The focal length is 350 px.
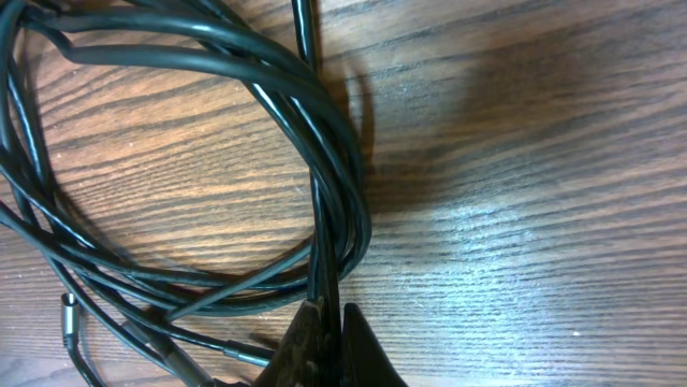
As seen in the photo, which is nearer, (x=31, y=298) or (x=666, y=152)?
(x=666, y=152)

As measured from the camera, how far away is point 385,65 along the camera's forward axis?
90 millimetres

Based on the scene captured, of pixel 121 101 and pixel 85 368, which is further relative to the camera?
pixel 85 368

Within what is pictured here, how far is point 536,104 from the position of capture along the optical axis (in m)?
0.084

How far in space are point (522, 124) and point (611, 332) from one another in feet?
0.234

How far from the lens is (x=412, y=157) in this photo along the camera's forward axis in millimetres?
99

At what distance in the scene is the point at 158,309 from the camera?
16.6 centimetres

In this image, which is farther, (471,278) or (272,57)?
(471,278)

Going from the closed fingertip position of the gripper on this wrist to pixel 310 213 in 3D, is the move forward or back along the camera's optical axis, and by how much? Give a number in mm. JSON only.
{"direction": "forward", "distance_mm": 23}

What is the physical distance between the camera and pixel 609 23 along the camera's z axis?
0.241 feet

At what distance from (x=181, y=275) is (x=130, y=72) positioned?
8.2 cm

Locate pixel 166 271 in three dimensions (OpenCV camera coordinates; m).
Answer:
(-0.075, 0.034, 0.150)

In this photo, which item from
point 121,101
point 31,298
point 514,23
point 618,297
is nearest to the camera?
point 514,23

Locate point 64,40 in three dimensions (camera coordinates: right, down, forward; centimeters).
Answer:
(-9.0, -5.0, 11.3)

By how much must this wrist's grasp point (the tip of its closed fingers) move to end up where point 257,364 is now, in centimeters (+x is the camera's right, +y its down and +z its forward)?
(-3.8, 4.4, 6.4)

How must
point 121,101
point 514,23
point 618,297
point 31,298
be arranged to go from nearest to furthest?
point 514,23
point 618,297
point 121,101
point 31,298

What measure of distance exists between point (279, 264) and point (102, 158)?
83 millimetres

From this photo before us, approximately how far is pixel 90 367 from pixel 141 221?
0.144 metres

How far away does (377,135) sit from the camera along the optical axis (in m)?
0.099

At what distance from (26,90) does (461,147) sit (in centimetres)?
16.0

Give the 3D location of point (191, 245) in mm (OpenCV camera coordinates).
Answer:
(-61, 22, 142)

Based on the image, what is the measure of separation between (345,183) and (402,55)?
37 millimetres

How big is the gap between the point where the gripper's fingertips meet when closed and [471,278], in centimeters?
4.5

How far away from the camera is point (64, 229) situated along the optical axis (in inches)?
6.09

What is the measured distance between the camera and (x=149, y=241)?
149mm

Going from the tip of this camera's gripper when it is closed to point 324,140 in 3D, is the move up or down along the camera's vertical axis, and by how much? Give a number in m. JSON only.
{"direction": "up", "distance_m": 0.049}

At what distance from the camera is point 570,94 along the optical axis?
3.18 inches
